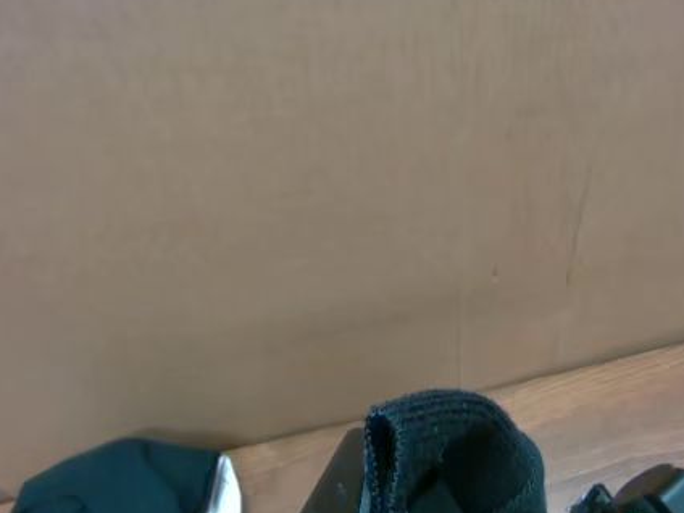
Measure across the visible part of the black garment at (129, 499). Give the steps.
Physical size ~ 19.6 cm
Endpoints: (18, 499), (208, 499)
Size in pixels = 208 - 18 = 190 px
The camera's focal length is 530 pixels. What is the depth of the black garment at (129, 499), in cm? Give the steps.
Distance = focal length * physical size / size in pixels = 530 * 19.6 / 190 = 54.7 cm
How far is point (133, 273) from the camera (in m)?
0.52
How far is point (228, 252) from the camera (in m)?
0.52
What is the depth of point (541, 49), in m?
0.44
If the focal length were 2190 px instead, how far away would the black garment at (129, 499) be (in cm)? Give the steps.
Distance = focal length * physical size / size in pixels = 2190 * 19.6 / 190 = 225.9 cm
